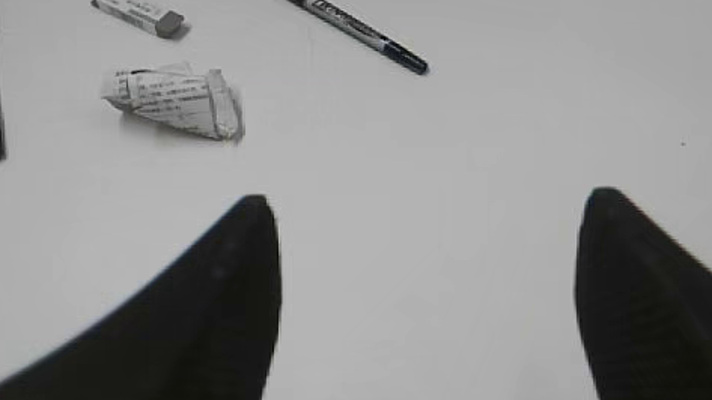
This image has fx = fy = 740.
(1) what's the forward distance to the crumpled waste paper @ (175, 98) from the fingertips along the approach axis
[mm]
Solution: 254
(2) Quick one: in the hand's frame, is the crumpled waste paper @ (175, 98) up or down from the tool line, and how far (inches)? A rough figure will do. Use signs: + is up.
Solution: -3
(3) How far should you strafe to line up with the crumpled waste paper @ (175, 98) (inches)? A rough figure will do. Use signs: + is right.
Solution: -5
